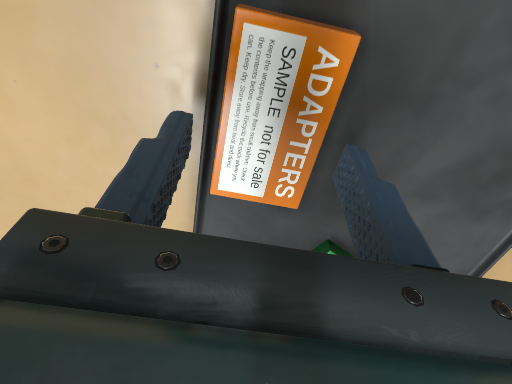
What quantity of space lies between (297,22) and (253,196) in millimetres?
95

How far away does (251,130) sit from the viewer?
6.35 inches

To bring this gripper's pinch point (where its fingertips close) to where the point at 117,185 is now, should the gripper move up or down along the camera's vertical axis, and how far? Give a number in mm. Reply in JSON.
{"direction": "down", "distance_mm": 20}

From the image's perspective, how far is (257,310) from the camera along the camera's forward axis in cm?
5.5

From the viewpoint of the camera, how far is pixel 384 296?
0.063m

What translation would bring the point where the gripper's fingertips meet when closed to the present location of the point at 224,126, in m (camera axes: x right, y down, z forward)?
(-0.022, -0.012, 0.009)

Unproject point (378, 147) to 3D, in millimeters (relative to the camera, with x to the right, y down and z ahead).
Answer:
(70, -26, 178)

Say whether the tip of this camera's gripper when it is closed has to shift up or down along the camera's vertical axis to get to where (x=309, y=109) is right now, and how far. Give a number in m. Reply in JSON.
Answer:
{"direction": "up", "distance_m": 0.019}

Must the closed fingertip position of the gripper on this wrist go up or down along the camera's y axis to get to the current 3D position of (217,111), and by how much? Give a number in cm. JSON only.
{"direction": "up", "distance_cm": 2.2}

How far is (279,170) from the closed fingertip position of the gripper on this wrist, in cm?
2.8

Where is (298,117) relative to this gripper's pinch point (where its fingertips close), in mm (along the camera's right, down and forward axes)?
(16, -15, 5)

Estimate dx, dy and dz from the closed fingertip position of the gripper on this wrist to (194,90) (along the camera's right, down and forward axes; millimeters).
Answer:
(-38, -32, 15)

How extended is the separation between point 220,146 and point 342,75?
7.0 cm

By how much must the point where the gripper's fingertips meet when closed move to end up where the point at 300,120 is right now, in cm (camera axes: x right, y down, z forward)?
(1.7, -1.4, 0.6)

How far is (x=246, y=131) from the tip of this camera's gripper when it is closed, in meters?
0.018

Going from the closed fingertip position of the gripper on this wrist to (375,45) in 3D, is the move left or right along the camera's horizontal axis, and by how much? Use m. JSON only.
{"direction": "right", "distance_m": 0.051}

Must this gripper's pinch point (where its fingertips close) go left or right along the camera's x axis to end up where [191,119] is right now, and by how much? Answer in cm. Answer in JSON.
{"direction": "left", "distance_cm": 3.4}

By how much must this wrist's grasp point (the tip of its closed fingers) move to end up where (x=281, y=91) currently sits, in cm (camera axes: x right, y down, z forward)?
(0.7, -2.6, -0.3)

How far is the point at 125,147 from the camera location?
0.188m

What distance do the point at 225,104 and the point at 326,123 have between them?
5.2cm
